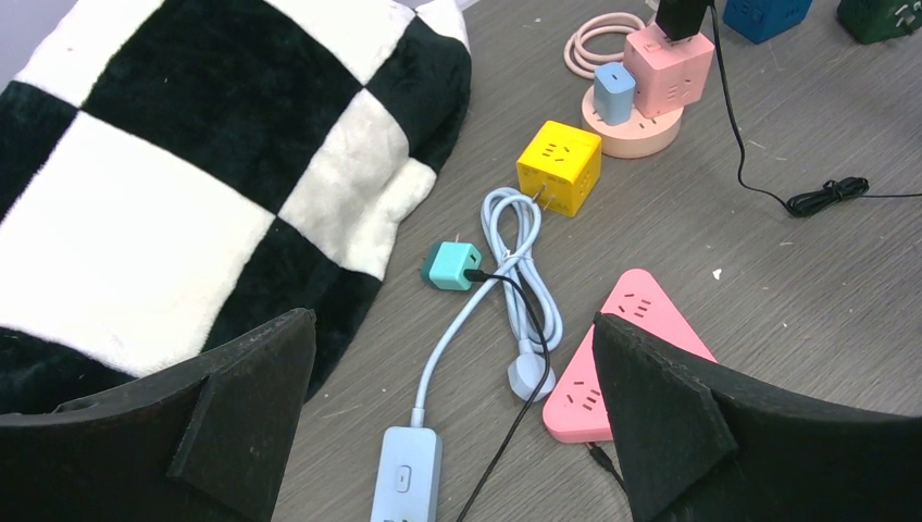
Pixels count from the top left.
In a left-right flipped copy of this picture, which side would the light blue plug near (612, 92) be on relative to the teal adapter, right or left?
left
With x increasing rightward, is the step dx from the pink cube socket near (667, 65) to the image centre positive?
no
To move the light blue plug farther from the middle of the picture, which way would it have to go, right or left?
right
If you reflected this image in a mirror held along its bottom edge, would the reflection show the teal adapter to the left or right of the pink cube socket near (667, 65)?
left
If the photo were rotated a quarter turn clockwise, would the pink triangular power strip end up nearer the bottom or top?
bottom
